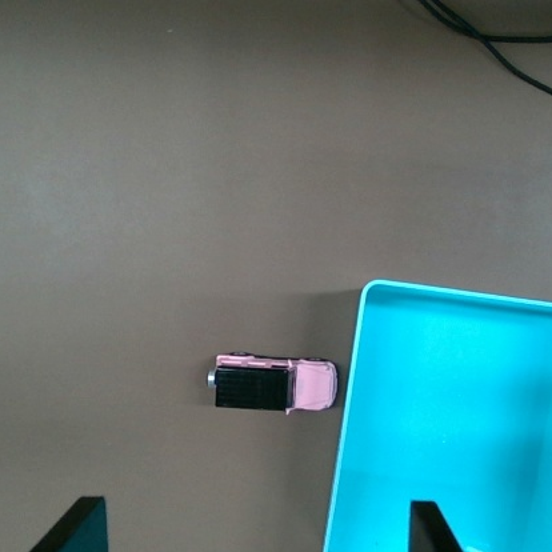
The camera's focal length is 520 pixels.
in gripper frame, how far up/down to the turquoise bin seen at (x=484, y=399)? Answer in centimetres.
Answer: Down by 6.9 cm.
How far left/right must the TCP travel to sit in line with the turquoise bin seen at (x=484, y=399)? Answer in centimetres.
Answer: Right by 21.7 cm.
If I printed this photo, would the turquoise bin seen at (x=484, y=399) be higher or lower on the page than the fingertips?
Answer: Higher.
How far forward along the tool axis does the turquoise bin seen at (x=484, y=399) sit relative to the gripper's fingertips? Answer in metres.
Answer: Approx. 0.383 m.
